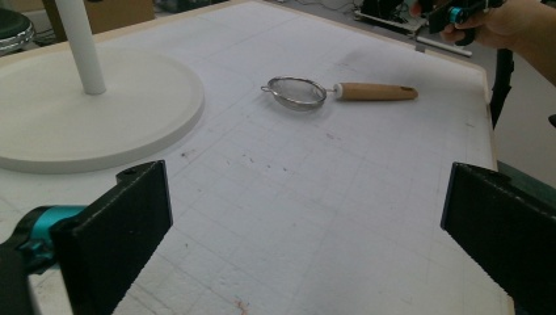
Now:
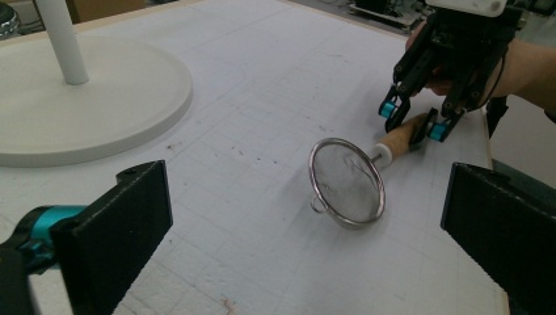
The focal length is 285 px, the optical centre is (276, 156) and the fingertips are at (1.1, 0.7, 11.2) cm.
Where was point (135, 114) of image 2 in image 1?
[151, 123]
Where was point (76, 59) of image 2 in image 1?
[96, 70]
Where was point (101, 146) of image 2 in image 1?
[120, 154]
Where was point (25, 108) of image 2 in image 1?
[48, 118]
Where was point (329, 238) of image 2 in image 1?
[337, 244]
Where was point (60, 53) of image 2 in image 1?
[81, 64]
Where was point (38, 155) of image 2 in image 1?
[62, 163]
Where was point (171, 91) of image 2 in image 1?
[184, 100]
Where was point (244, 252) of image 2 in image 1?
[256, 256]
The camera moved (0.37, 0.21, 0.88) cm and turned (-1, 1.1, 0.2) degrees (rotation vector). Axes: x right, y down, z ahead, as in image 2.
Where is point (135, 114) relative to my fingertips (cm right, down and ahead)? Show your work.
Match in image 1: (151, 123)
Lens distortion: small
Without the rotation = (151, 123) rotated by (1, -1.1, -0.2) degrees = (144, 118)
Shift in x = 144 − 135 = 9 px, too small to triangulate
Depth by eye ≈ 24.5 cm
Right of the camera = (x − centre x) × depth / focal length = (135 − 276) × 24.5 / 285 = -12.1 cm
Down from the camera = (y − centre y) × depth / focal length = (114 − 156) × 24.5 / 285 = -3.6 cm
Offset = (right, down, depth) − fingertips = (-12.1, -3.6, 24.5) − (1.1, 0.7, 11.2) = (-13.2, -4.3, 13.3) cm
Between the fingers? no
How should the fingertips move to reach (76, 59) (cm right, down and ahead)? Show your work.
Match in image 1: (96, 70)
Lens distortion: small
Without the rotation = (96, 70) rotated by (1, -1.1, -0.2) degrees = (87, 64)
Shift in x = 87 − 76 = 11 px
Pixels from centre = 87 − 276 = -189 px
Depth = (focal length × move right − pixels from centre × move ahead) / shift = (285 × 0.37 − (-189) × 0.88) / 11 = (105.45 − (-166.32)) / 11 = 271.77 / 11 = 24.7 cm
Right of the camera ≈ -17.6 cm
Down from the camera ≈ -8.5 cm
Offset = (right, down, depth) − fingertips = (-17.6, -8.5, 24.7) − (1.1, 0.7, 11.2) = (-18.7, -9.2, 13.5) cm
Between the fingers? no
